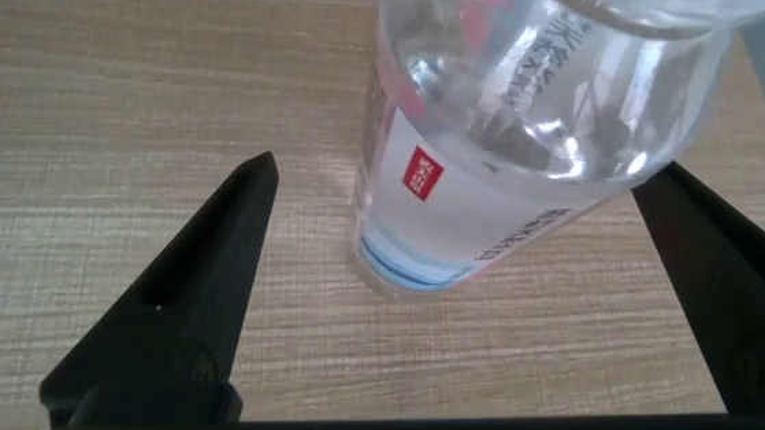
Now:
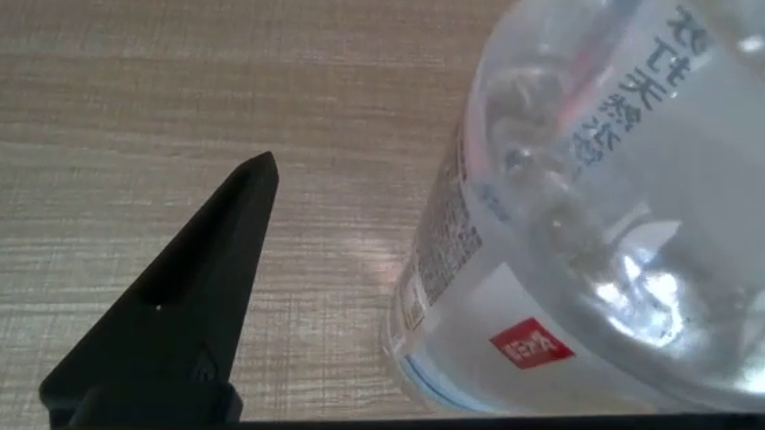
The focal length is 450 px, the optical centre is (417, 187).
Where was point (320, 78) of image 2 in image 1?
[294, 15]
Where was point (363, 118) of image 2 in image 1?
[334, 52]
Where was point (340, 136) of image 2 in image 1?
[312, 67]
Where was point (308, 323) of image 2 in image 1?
[283, 228]
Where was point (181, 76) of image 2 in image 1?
[162, 9]
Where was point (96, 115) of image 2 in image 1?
[83, 43]
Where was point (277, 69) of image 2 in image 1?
[253, 5]
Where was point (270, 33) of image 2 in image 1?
out of view
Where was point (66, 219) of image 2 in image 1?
[60, 135]
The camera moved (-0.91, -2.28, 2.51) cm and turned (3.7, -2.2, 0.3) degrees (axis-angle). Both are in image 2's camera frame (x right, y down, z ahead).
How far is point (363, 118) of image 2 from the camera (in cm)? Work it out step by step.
Match in image 1: (334, 52)
Lens distortion: small
Without the rotation = (334, 52) rotated by (-3.7, 2.2, -0.3) degrees = (352, 84)
Shift in y = 84 - 118 = -34 px
Pixels from centre = 84 - 187 = -103 px
Depth = (focal length * move down - pixels from centre * move ahead) / shift = (450 * (-2.28) - (-103) * 2.51) / (-34) = (-1026 - (-258.53)) / (-34) = -767.47 / (-34) = 22.6 cm
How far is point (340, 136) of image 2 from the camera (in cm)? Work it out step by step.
Match in image 1: (312, 67)
Lens distortion: small
Without the rotation = (312, 67) rotated by (-3.7, 2.2, -0.3) degrees = (331, 99)
Shift in y = 99 - 136 = -37 px
Pixels from centre = 99 - 187 = -88 px
Depth = (focal length * move down - pixels from centre * move ahead) / shift = (450 * (-2.28) - (-88) * 2.51) / (-37) = (-1026 - (-220.88)) / (-37) = -805.12 / (-37) = 21.8 cm
